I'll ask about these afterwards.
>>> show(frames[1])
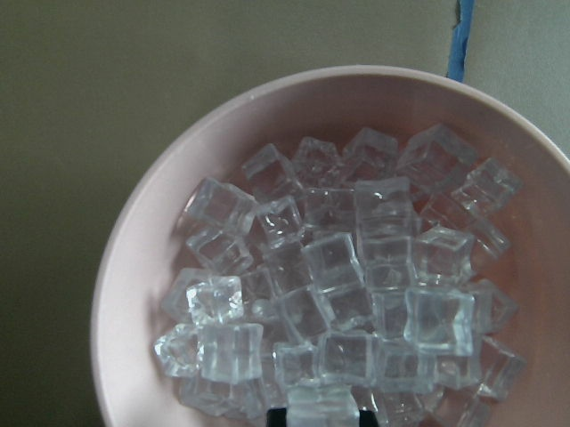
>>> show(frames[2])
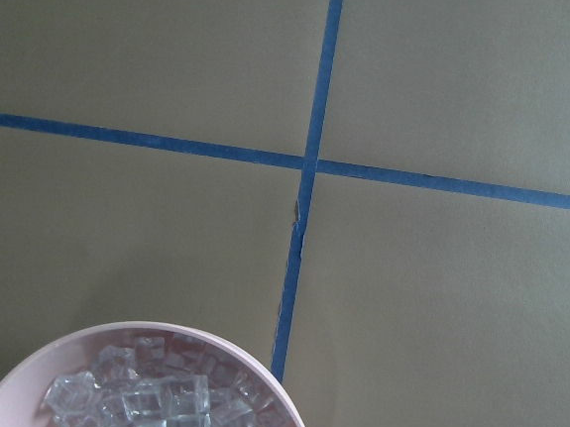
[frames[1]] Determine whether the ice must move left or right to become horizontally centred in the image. left
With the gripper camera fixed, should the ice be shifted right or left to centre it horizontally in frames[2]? right
